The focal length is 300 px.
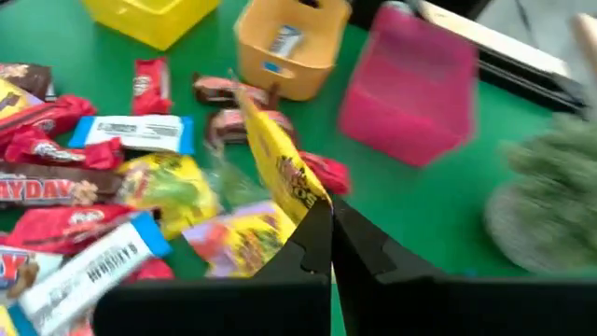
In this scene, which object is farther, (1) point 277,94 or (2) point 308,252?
(1) point 277,94

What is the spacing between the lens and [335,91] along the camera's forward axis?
14.84 inches

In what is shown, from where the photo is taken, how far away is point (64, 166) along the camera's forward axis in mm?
224

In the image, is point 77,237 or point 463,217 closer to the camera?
point 77,237

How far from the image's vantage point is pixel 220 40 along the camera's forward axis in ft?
1.236

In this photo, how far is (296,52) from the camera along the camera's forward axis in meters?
0.391

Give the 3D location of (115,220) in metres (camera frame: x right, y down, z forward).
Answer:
(-0.126, 0.037, 0.209)

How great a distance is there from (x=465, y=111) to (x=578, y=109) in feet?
0.947

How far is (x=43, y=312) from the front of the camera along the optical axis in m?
0.178

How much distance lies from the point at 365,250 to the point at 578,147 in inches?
10.75

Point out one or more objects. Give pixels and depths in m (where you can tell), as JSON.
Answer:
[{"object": "pink basket", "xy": [410, 84], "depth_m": 0.424}, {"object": "candy", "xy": [104, 187], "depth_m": 0.221}, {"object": "yellow sweet", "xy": [280, 163]}, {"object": "orange basket", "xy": [289, 42], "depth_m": 0.382}]

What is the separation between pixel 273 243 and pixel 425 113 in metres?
0.279

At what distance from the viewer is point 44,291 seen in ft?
0.598

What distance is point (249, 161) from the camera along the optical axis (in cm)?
28.8

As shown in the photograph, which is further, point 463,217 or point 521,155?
point 463,217

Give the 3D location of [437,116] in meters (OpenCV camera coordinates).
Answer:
(0.182, -0.066, 0.390)

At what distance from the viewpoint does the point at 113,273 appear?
7.58 inches

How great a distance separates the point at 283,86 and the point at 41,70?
217mm
